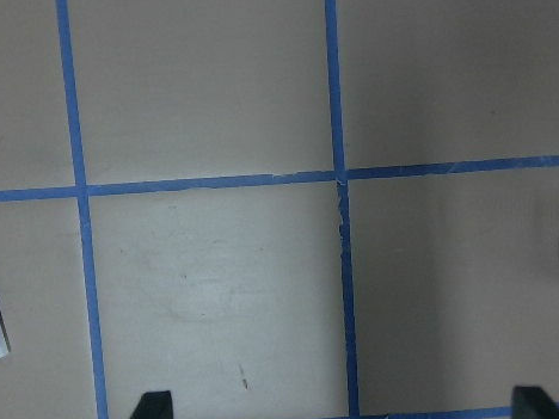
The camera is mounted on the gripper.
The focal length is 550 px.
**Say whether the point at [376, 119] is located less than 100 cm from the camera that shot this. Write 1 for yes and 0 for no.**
1

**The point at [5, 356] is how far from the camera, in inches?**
Maybe 21.1 in.

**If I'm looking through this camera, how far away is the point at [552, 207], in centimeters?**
The depth is 50.9 cm.

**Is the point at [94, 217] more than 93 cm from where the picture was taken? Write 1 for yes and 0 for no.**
0

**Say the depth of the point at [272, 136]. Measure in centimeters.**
50.8 cm or so.

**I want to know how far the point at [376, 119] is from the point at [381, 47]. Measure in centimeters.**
roughly 6.5 cm

